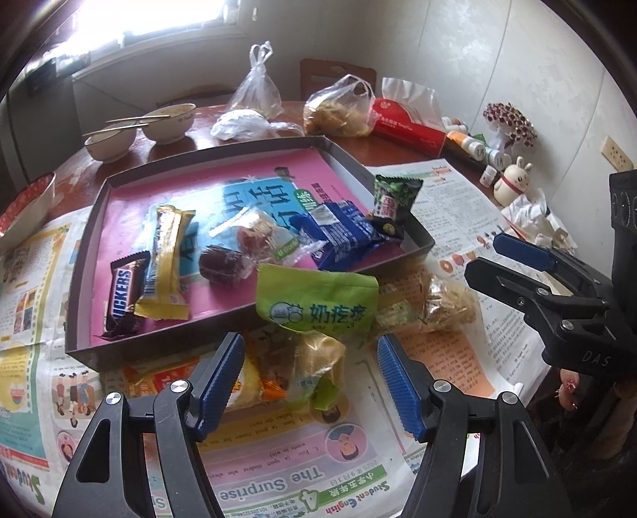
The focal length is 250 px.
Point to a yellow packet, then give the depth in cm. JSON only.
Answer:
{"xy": [247, 386], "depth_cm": 12.4}

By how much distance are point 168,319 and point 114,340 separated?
4.4 centimetres

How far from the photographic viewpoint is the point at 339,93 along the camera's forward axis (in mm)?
389

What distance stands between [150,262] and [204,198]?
109 millimetres

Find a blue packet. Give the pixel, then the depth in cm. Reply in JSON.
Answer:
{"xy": [339, 235], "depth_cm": 19.2}

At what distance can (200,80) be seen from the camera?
825mm

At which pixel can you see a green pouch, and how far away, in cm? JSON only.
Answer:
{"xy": [318, 299], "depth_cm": 14.8}

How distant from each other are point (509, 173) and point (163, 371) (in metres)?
0.59

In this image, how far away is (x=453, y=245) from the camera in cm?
26.7

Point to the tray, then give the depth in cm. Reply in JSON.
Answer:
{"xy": [418, 235], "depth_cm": 21.4}

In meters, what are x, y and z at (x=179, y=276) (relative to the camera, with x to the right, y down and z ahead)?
(-0.098, 0.002, 0.161)

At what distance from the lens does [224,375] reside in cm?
8.7

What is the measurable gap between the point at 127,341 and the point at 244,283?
0.313 ft

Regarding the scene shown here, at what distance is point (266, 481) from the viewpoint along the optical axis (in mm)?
106

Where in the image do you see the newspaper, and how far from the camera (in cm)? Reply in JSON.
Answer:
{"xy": [278, 478], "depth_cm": 10.8}

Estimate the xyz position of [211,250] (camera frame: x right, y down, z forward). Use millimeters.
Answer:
(-72, -16, 162)

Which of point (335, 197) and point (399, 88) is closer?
point (335, 197)

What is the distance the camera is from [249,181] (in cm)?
26.4

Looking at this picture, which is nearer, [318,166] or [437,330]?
[437,330]

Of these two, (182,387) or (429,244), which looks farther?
(429,244)

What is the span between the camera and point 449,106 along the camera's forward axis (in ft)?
2.31

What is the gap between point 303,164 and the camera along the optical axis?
11.70 inches
